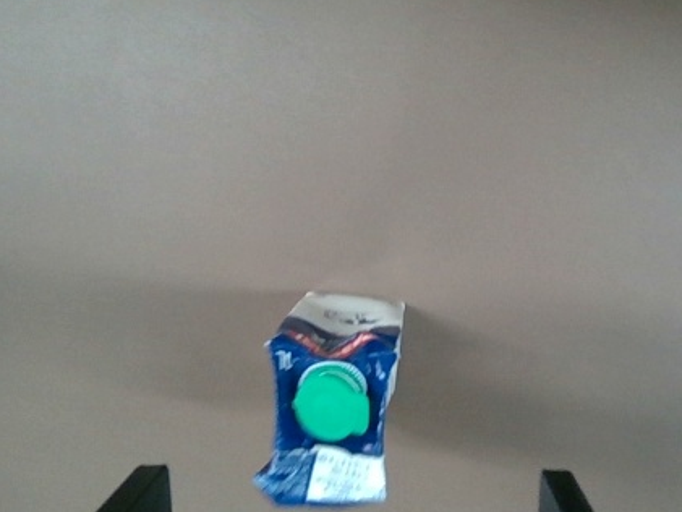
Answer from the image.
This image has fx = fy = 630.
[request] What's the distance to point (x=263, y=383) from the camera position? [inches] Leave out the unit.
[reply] 20.2
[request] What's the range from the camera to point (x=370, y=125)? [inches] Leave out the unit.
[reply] 18.8
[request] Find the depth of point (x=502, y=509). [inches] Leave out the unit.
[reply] 19.9
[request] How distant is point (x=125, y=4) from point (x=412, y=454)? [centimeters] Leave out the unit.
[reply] 41.5
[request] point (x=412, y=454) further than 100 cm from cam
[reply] No
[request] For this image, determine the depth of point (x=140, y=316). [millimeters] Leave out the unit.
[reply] 518
